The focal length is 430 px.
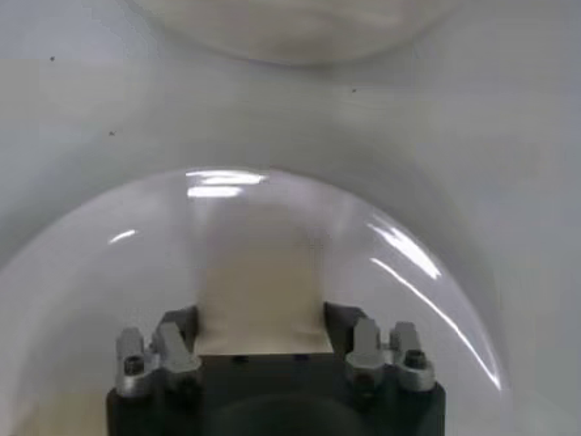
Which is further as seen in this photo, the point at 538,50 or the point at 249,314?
the point at 538,50

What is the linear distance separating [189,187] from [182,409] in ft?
0.417

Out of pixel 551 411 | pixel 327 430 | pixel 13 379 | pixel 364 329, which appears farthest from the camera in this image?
pixel 551 411

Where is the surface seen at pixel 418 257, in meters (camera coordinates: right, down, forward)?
(0.072, 0.022, 0.252)

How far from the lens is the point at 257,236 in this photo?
0.796 feet

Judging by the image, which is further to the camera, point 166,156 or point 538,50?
point 538,50

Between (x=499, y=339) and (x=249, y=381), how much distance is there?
0.189 m

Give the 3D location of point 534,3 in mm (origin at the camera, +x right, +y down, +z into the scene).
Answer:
(162, -143, 304)

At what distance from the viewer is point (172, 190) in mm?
233

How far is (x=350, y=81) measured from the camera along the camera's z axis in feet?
0.918

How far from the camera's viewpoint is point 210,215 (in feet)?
0.787

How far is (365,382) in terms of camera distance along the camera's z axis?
0.152 metres

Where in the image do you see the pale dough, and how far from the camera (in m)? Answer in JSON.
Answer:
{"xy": [261, 296], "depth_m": 0.227}

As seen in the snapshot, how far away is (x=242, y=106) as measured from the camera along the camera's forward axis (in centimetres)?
26.8

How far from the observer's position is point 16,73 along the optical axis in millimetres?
250

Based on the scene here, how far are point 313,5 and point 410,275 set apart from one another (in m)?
0.175

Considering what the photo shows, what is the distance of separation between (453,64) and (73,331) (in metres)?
0.285

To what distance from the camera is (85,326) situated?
0.230m
